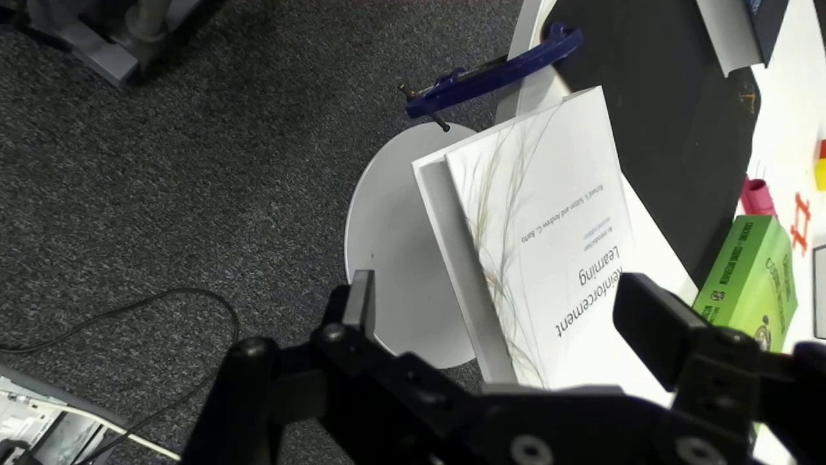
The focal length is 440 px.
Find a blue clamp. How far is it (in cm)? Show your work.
Position in the image: (460, 86)
Endpoints: (407, 114), (582, 39)
Span in the image = √((582 - 407)² + (114 - 39)²) = 190 px
True span ≈ 16.3 cm
Depth = focal length × true span / span in the image = 440 × 16.3 / 190 = 37.7 cm
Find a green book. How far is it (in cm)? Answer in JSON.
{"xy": [746, 299], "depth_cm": 52.0}
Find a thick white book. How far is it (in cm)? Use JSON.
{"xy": [534, 168], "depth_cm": 30.2}
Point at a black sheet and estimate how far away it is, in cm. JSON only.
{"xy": [684, 110], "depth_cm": 52.2}
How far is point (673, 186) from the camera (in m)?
0.505
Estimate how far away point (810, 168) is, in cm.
87.0
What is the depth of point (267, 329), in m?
0.963
